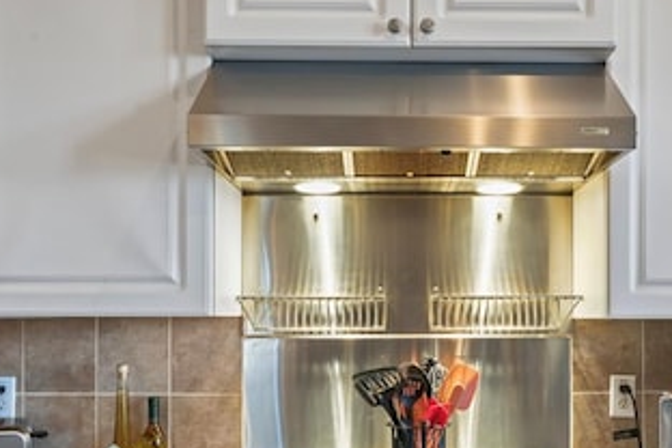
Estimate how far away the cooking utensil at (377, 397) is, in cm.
174.8
